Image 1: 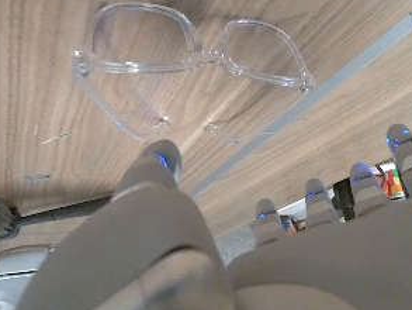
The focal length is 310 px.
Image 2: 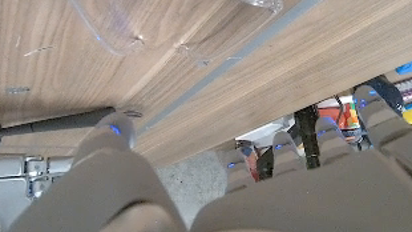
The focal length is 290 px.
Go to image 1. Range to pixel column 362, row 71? 25.8 centimetres
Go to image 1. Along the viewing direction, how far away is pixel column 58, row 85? 24.9 centimetres
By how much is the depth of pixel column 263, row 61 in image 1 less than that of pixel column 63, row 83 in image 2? 13.3 centimetres
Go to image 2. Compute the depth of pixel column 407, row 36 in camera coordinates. 35.1 centimetres
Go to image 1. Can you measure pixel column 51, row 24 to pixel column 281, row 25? 14.3 centimetres
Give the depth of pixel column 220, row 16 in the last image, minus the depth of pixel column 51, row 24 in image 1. 7.7 centimetres
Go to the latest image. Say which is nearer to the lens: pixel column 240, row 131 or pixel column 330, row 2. pixel column 330, row 2
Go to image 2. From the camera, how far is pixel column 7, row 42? 28.3 centimetres
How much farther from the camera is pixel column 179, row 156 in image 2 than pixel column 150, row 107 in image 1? 59.4 centimetres
